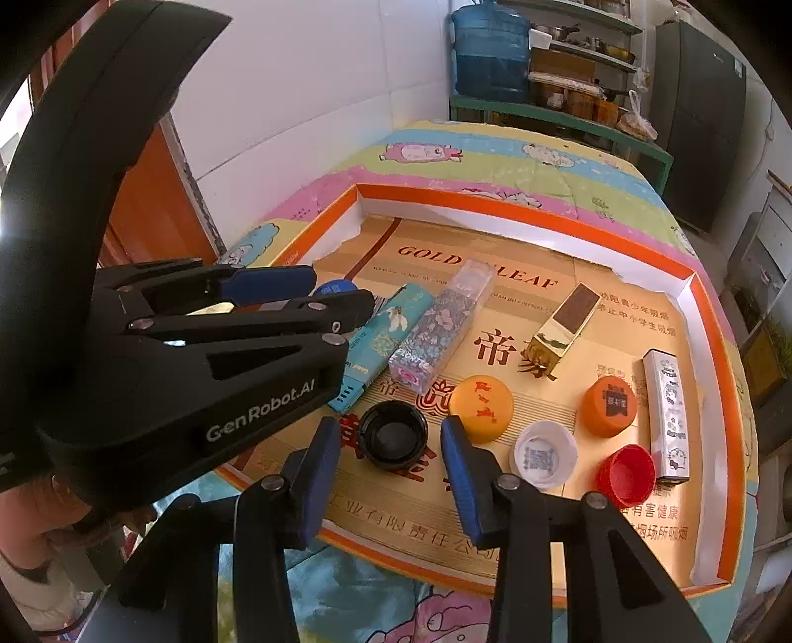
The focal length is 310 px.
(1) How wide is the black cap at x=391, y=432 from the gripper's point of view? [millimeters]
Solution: 31 mm.
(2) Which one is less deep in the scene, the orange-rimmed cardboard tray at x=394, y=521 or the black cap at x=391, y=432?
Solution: The orange-rimmed cardboard tray.
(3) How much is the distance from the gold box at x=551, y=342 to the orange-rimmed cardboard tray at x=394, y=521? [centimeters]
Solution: 10.7 cm.
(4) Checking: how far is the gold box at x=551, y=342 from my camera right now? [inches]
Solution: 5.2 in.
